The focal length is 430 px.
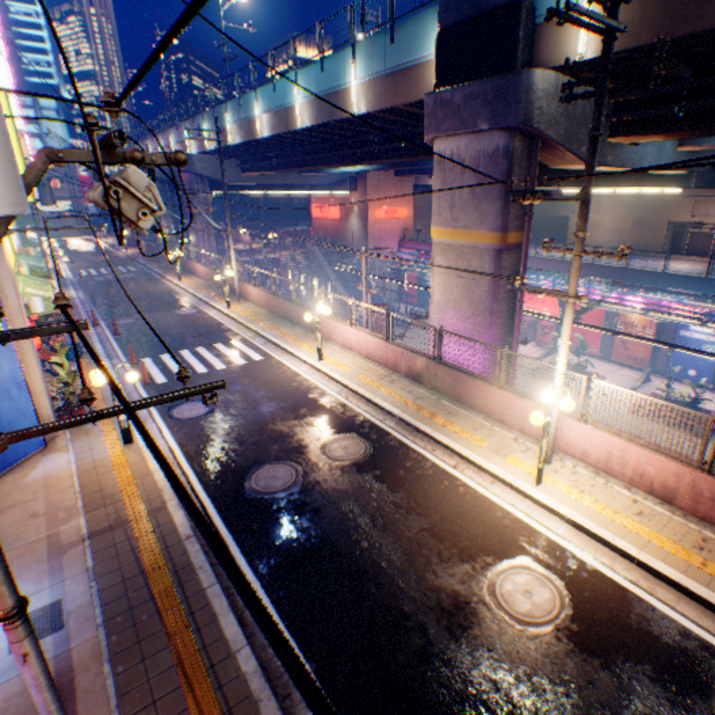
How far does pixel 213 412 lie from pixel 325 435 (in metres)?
3.99

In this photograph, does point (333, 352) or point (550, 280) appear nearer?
point (333, 352)

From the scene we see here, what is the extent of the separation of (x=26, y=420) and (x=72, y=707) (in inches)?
299

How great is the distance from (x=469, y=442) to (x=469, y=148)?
28.8 ft

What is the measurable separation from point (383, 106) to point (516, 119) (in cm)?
707

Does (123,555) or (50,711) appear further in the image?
(123,555)

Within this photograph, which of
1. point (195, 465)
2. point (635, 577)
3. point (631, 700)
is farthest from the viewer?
point (195, 465)

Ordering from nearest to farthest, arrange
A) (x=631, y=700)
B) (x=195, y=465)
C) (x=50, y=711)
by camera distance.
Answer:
(x=50, y=711), (x=631, y=700), (x=195, y=465)

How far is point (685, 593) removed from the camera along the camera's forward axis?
704cm

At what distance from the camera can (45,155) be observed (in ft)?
12.1

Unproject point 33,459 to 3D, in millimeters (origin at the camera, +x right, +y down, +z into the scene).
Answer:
(-8116, 2568, 11496)

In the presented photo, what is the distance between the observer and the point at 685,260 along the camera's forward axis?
40948mm

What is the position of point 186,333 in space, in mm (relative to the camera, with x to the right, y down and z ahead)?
(-8365, -1179, 21959)

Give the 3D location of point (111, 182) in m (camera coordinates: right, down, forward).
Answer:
(-2.18, -1.57, 4.00)

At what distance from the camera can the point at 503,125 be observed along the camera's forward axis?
11728mm

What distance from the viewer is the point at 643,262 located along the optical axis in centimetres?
3811

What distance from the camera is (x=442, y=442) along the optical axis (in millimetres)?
11537

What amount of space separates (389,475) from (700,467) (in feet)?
21.5

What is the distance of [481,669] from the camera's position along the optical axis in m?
6.20

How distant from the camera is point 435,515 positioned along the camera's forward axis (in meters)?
9.21

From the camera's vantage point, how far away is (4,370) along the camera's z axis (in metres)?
10.7

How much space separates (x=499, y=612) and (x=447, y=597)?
2.80ft

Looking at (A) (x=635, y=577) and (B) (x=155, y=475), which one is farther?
(B) (x=155, y=475)
